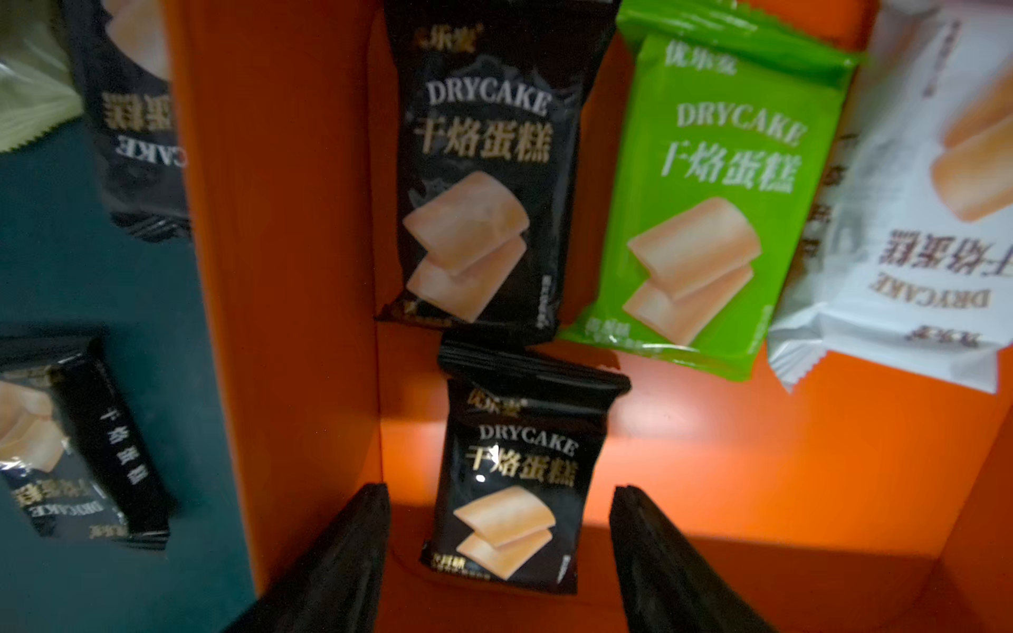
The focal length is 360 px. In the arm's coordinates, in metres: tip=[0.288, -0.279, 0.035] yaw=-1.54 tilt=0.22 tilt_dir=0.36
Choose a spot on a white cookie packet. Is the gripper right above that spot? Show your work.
White cookie packet: at (905, 219)
Spot straight below the gripper: (503, 493)
Gap right in the image ≈ 0.085 m
Gap up in the image ≈ 0.070 m
Image right, in the arm's axes = (cos(yaw), sin(yaw)) = (cos(-1.54), sin(-1.54)) = (0.031, -1.000)
Image up, in the arm's axes = (-sin(yaw), cos(yaw)) = (1.000, 0.031)
Move = gap right · image right + gap up · image up = 0.085 · (0.031, -1.000) + 0.070 · (1.000, 0.031) = (0.073, -0.083) m
Target = tip + move = (0.288, -0.279) + (0.073, -0.083) = (0.361, -0.362) m
Length of the move = √(0.073² + (-0.083)²) = 0.111 m
Lined up (within 0.02 m)? 0.111 ≥ 0.02, so no
